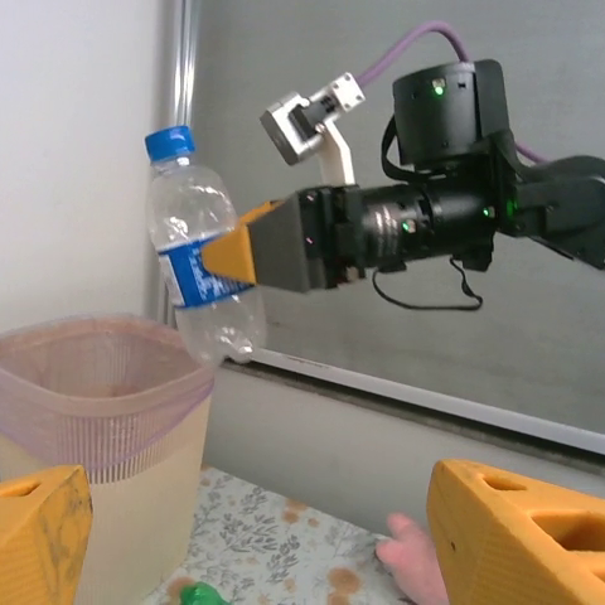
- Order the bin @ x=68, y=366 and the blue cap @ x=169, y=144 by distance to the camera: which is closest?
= blue cap
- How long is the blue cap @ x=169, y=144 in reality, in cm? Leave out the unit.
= 2.9
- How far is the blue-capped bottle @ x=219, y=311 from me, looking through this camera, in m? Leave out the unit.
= 0.326
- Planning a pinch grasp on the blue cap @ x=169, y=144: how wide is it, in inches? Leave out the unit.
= 0.7
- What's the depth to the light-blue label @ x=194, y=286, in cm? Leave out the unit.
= 31.9
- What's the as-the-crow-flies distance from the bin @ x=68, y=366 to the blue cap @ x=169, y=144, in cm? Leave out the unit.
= 49.6
